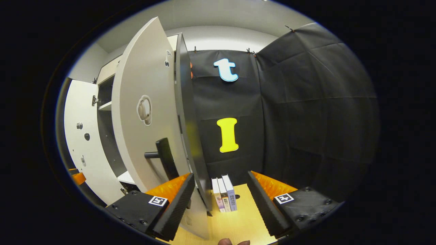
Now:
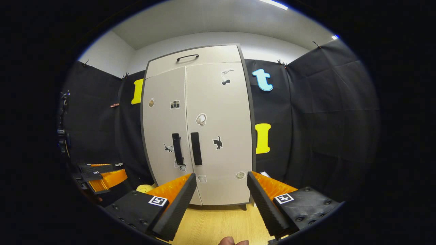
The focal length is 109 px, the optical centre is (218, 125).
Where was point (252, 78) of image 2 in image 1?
[213, 69]
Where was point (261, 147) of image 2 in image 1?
[228, 144]
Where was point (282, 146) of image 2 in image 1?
[254, 143]
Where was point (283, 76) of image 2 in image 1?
[252, 65]
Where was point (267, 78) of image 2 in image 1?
[231, 68]
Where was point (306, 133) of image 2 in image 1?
[279, 127]
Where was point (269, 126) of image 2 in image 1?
[235, 120]
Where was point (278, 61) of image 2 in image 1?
[247, 50]
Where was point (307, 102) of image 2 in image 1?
[279, 91]
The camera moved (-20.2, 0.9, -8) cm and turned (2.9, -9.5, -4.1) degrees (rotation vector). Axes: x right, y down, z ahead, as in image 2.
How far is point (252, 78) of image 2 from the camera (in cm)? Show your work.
In image 1: (213, 69)
Lens distortion: too large to triangulate
Depth by eye ≈ 100.1 cm
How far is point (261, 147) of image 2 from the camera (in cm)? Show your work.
In image 1: (228, 144)
Lens distortion: too large to triangulate
Depth by eye ≈ 101.5 cm
